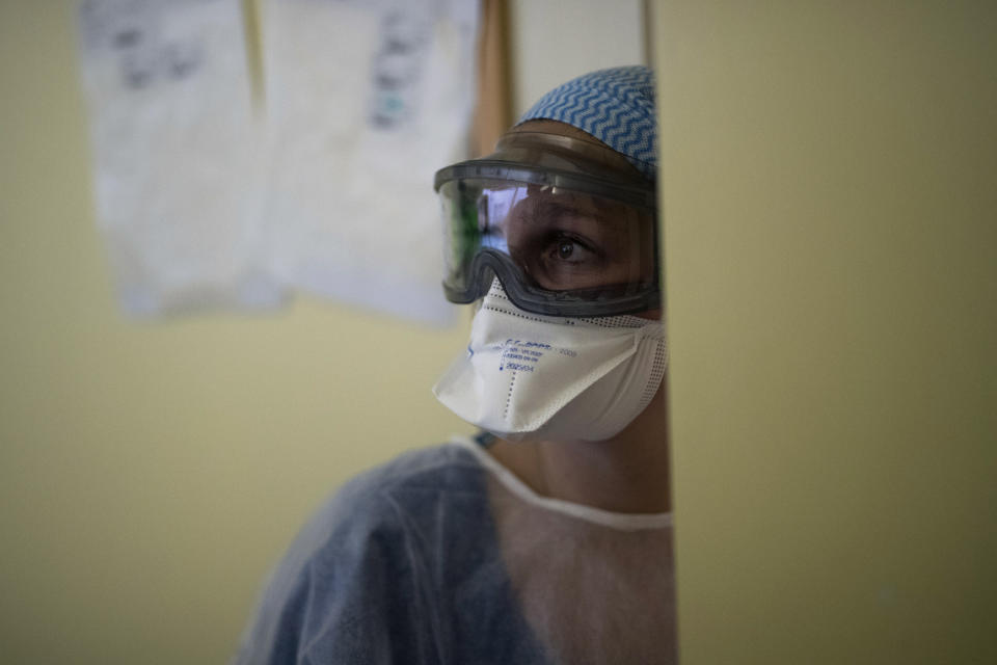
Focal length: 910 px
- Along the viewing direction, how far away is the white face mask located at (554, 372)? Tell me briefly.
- 583 mm or so.
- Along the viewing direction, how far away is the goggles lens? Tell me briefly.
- 609 mm or so.
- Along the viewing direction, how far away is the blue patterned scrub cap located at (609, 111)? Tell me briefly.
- 609 mm or so.
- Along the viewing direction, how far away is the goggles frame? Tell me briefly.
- 607 mm or so.
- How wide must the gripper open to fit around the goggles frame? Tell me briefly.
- 160 mm, roughly.
